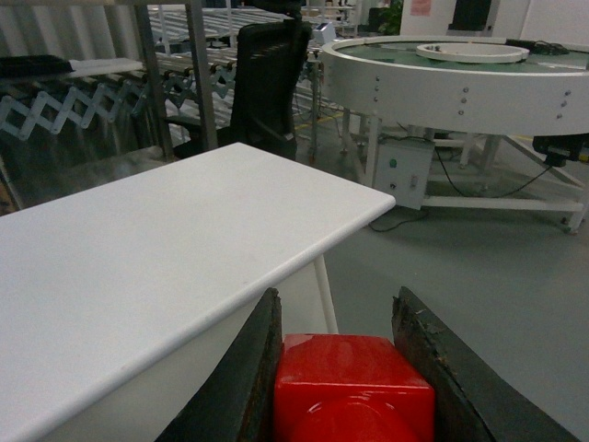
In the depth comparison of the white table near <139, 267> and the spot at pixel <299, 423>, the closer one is the spot at pixel <299, 423>.
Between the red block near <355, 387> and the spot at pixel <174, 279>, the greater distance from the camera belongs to the spot at pixel <174, 279>.
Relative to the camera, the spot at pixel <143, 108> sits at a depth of 181.3 centimetres.
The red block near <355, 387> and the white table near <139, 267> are 53.6 centimetres apart.
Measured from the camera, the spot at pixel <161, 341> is 42.8 centimetres away.
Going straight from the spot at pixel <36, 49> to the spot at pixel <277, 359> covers 251.2 centimetres.
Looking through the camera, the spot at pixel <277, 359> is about 8.1 centimetres away.
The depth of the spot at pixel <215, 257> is 56.7 centimetres.
